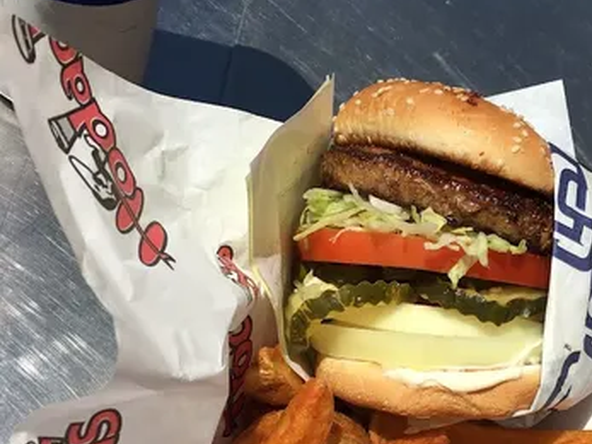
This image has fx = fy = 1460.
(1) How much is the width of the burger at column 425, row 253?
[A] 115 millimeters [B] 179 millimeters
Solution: A
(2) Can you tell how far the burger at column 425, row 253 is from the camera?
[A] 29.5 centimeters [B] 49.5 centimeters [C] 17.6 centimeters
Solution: B
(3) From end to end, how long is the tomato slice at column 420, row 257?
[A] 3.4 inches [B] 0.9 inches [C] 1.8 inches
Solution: A
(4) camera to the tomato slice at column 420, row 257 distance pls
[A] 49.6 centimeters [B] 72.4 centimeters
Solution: A
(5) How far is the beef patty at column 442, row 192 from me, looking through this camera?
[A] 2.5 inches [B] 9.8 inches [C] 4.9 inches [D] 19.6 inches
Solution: D
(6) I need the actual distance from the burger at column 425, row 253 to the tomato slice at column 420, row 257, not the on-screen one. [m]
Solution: 0.002 meters
